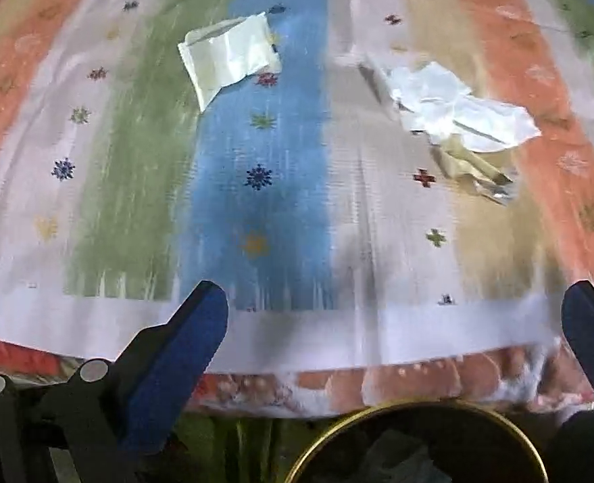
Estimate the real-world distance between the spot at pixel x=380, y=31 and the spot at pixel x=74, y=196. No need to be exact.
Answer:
37 centimetres
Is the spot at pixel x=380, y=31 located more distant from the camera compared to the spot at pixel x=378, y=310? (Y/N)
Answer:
Y
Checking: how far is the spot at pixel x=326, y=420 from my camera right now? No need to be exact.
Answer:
34 centimetres
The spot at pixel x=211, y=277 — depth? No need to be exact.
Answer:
31 centimetres
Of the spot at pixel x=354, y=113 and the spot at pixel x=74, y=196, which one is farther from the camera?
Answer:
the spot at pixel x=354, y=113
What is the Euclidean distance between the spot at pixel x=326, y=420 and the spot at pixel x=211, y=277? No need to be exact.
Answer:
16 centimetres
